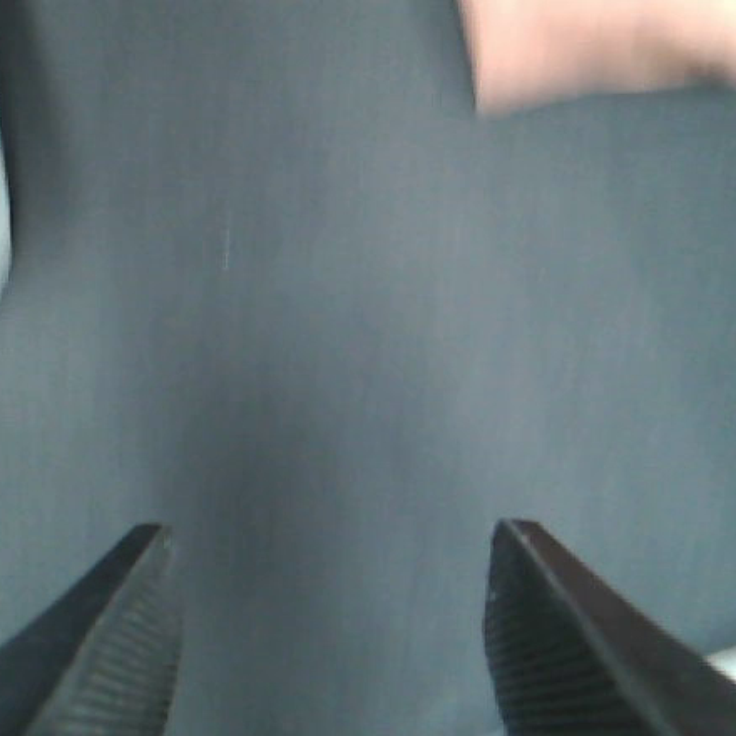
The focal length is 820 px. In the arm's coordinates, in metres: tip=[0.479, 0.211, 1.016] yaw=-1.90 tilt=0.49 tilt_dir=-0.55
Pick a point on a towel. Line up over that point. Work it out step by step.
Towel: pixel (626, 47)
Spot straight below the gripper: (253, 494)
Error right in the picture ≈ 0.198 m
Error up in the picture ≈ 0.243 m
Picture right, in the arm's axes = (cos(yaw), sin(yaw)) = (cos(-1.90), sin(-1.90)) = (-0.323, -0.946)
Picture up, in the arm's axes = (-sin(yaw), cos(yaw)) = (0.946, -0.323)
Move = error right × picture right + error up × picture up = 0.198 × (-0.323, -0.946) + 0.243 × (0.946, -0.323) = (0.166, -0.266) m
Goal = tip + move = (0.479, 0.211) + (0.166, -0.266) = (0.645, -0.055) m
Distance to move = √(0.166² + (-0.266)²) = 0.314 m
Lined up before the move (within 0.02 m)? 0.314 ≥ 0.02, so no
